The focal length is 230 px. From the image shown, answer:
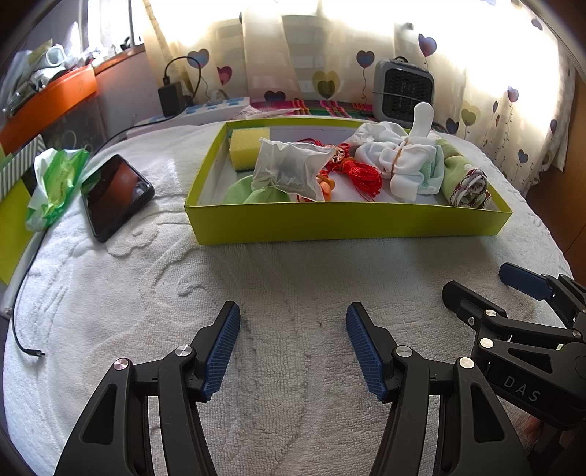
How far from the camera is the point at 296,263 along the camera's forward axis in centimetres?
14.3

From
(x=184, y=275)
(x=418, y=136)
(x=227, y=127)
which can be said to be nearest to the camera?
(x=184, y=275)

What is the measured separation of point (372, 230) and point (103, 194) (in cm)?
26.6

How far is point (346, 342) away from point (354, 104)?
50.2 cm

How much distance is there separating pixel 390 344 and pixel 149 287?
144 millimetres

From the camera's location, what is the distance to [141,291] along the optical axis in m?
0.13

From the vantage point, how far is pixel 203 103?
377 millimetres

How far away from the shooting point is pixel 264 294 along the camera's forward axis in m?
0.13

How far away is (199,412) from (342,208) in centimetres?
13.5

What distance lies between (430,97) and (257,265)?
41.7cm

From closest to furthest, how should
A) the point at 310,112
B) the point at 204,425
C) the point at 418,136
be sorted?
the point at 204,425, the point at 418,136, the point at 310,112

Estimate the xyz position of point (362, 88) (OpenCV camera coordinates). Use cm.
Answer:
(15.8, -36.3, 39.9)

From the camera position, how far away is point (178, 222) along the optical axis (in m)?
0.17

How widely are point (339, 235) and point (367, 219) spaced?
2.2cm

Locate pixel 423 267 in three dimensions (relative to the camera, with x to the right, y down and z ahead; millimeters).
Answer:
(93, 13, 141)

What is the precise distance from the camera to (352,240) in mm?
153

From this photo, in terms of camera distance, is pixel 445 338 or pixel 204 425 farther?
pixel 445 338

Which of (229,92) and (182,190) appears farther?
(229,92)

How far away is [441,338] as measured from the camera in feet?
0.36

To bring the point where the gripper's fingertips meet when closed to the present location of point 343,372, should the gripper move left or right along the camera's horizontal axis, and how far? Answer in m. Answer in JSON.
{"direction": "right", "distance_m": 0.027}

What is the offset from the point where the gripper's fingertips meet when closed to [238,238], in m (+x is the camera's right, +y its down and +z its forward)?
(-0.035, -0.041, 0.012)

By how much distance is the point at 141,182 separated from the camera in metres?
0.18

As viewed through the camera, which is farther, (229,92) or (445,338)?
(229,92)

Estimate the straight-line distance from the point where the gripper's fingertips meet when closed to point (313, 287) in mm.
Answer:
18

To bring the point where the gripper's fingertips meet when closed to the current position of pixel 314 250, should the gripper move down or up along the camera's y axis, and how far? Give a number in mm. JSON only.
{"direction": "up", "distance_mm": 33}

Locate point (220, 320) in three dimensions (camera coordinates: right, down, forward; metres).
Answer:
(-0.032, 0.032, 0.095)

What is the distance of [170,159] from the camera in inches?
8.72
